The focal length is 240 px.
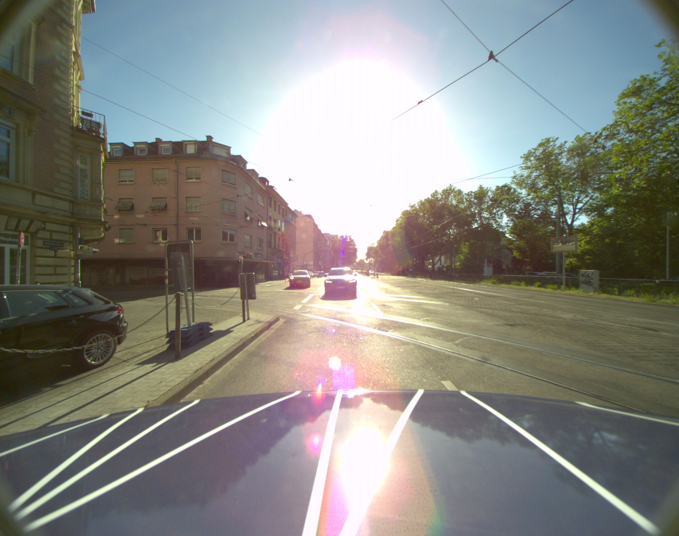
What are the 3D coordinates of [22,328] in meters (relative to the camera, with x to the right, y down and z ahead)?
(-4.23, 0.77, 3.17)

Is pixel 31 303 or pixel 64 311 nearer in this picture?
pixel 31 303

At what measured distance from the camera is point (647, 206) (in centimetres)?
1933

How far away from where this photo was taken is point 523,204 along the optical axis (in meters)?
30.9

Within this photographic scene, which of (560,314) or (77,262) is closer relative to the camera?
(560,314)

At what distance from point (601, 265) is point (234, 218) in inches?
1412

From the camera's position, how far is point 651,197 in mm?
17247

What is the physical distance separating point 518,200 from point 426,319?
3197 centimetres

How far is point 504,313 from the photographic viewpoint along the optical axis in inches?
343

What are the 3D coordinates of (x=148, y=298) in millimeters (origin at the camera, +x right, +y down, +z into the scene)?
(-12110, 1767, 14989)

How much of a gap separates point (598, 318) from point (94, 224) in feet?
66.0

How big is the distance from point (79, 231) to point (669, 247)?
61220 millimetres

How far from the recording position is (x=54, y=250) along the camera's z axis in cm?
969

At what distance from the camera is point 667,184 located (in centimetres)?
1932

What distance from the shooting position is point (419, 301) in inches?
491

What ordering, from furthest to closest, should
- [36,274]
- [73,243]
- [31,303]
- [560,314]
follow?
[73,243] → [36,274] → [560,314] → [31,303]

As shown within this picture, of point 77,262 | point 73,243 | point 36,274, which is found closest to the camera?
point 36,274

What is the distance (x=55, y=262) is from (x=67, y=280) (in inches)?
34.1

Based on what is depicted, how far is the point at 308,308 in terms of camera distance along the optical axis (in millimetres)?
9992

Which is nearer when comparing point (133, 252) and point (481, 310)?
point (481, 310)

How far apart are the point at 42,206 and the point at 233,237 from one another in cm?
2198

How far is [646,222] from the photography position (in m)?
19.7

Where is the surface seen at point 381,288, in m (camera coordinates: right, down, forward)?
(3.67, 1.57, 21.42)
